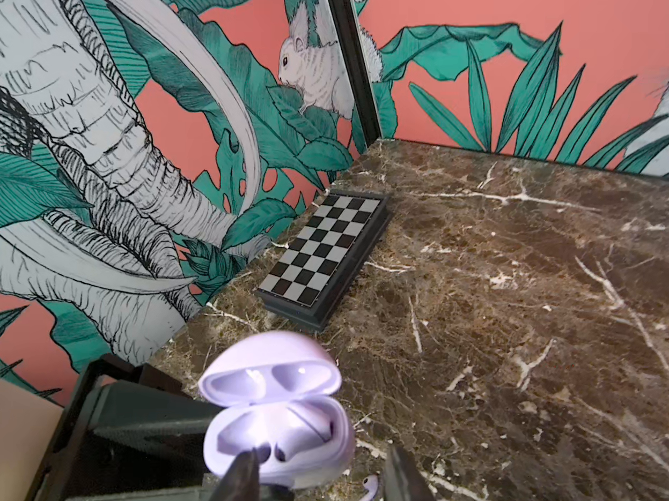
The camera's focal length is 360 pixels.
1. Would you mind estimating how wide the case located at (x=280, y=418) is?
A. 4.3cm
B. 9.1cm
A. 4.3cm
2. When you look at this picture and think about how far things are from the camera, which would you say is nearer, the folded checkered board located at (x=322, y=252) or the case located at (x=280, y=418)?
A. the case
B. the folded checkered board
A. the case
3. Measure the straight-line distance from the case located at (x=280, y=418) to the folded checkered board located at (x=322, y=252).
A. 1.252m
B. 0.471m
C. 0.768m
B. 0.471m
